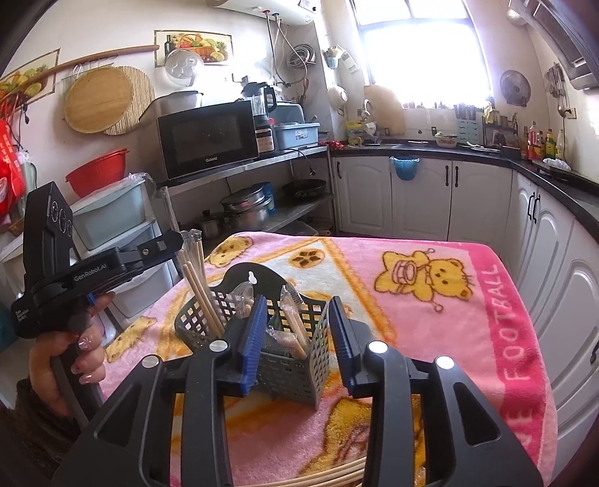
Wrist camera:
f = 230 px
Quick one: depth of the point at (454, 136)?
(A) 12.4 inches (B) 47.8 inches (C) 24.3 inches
(B) 47.8 inches
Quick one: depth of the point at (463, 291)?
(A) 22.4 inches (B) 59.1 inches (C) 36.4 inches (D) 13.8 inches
(D) 13.8 inches
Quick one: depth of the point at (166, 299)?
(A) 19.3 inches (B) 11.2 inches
(A) 19.3 inches
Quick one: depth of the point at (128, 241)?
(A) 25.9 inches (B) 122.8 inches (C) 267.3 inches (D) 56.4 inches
(A) 25.9 inches
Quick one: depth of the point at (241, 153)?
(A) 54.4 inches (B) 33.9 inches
(B) 33.9 inches
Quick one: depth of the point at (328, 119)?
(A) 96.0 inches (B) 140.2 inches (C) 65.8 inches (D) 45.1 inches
(C) 65.8 inches
